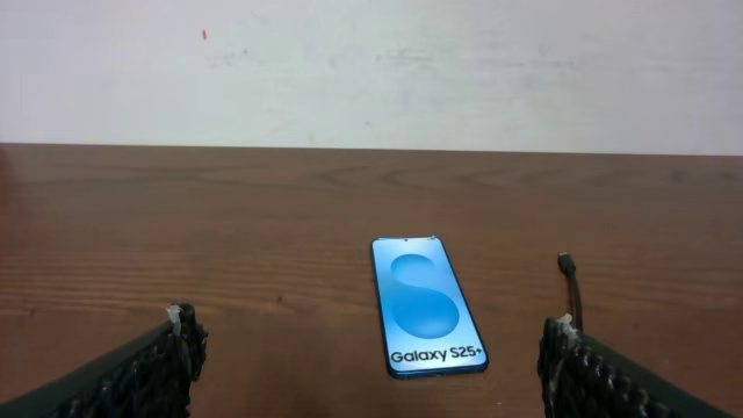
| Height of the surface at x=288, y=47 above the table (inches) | 6 |
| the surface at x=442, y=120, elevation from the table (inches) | 2 |
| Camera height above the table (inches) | 10 |
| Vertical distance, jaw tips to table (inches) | 6 |
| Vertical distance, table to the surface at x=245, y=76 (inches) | 4 |
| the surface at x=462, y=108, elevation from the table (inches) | 3 |
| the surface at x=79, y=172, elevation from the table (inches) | 0 |
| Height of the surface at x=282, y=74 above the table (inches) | 4 |
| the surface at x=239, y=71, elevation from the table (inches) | 5 |
